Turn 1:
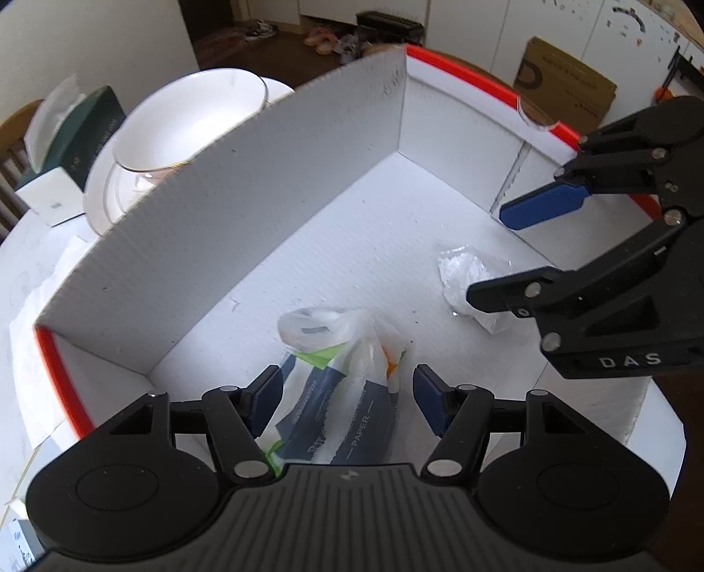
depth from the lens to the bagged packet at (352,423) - 5.3 in
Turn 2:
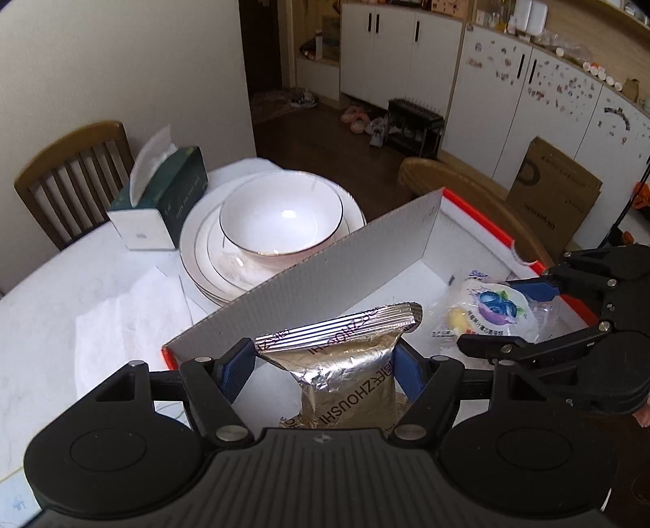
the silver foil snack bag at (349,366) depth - 5.2 in
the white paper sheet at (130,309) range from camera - 11.8 in
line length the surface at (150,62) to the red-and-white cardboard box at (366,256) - 38.6 in
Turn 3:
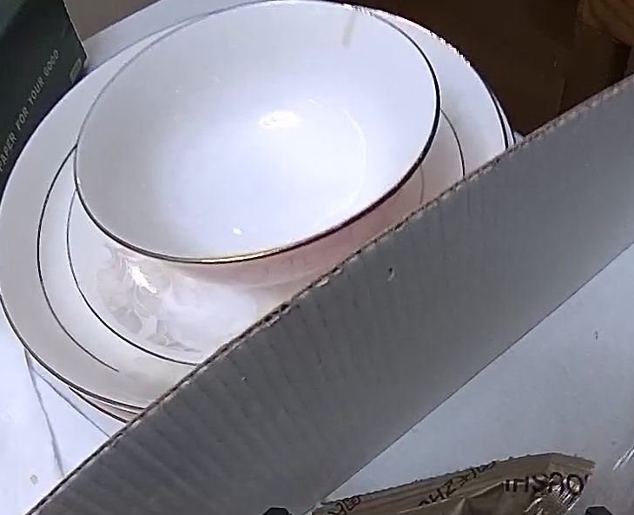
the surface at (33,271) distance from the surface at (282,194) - 3.9 in
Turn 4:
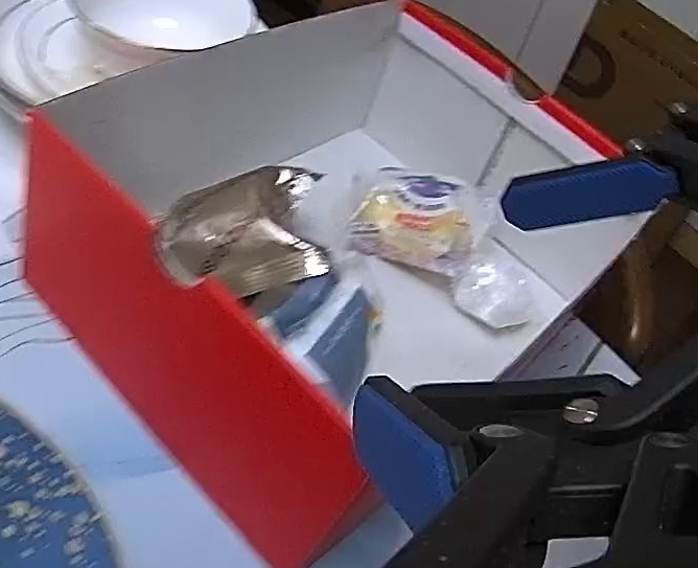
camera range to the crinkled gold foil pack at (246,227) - 14.4 in
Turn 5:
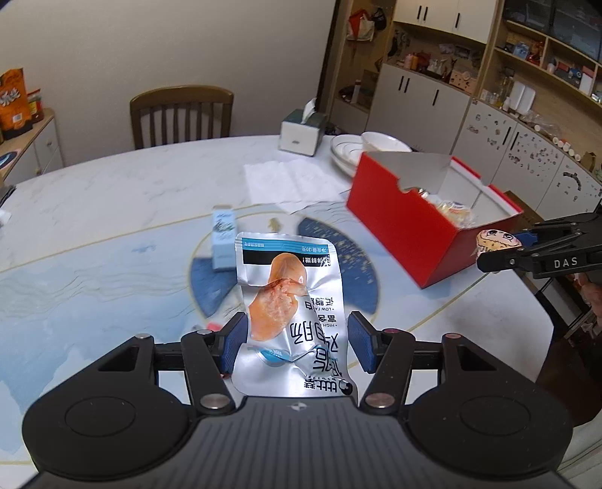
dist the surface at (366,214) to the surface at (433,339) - 8.8 in
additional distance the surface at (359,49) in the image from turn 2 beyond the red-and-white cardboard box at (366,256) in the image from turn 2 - 59.2 in
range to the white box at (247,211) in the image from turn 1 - 7.2 in
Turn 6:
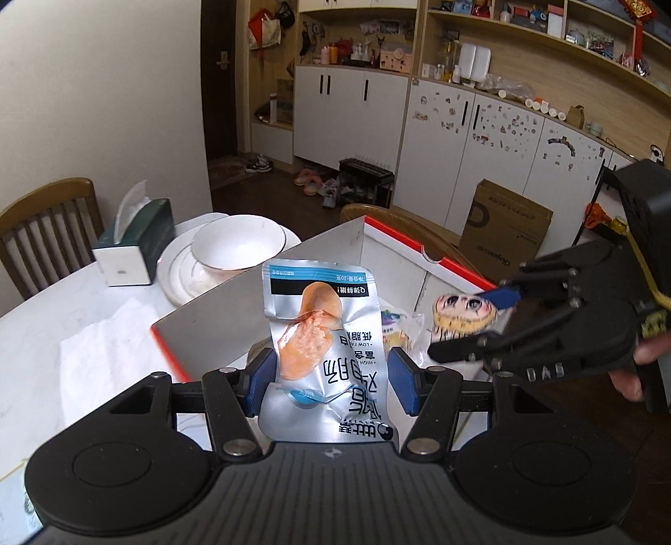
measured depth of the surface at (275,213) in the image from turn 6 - 82.5 in
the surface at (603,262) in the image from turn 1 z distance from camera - 3.2 in
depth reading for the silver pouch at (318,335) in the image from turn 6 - 6.1 in
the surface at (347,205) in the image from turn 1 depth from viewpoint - 9.7 in
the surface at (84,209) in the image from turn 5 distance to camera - 14.8 in
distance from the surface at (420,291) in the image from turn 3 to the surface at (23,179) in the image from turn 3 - 7.1 in
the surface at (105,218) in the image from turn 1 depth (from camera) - 7.8 in
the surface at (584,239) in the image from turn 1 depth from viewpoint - 7.2 in
